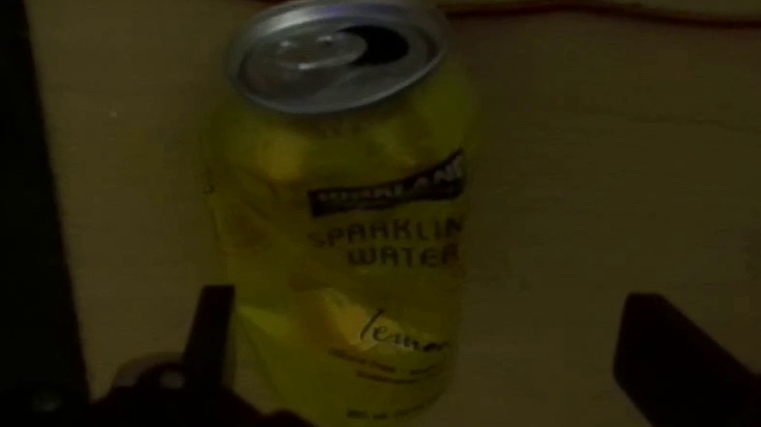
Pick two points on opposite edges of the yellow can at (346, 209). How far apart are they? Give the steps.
True size: about 6.6 cm
Opposite edges: (207, 201), (465, 216)
Size in the image = sqrt((465 - 207)^2 + (216 - 201)^2) = 258 px
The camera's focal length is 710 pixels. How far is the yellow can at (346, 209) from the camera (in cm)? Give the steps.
Depth = focal length * true size / size in the image = 710 * 6.6 / 258 = 18.2 cm
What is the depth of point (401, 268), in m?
0.18
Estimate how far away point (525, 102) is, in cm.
20.9
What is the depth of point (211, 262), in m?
0.25
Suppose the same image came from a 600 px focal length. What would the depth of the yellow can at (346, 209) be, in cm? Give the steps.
Depth = focal length * true size / size in the image = 600 * 6.6 / 258 = 15.3 cm
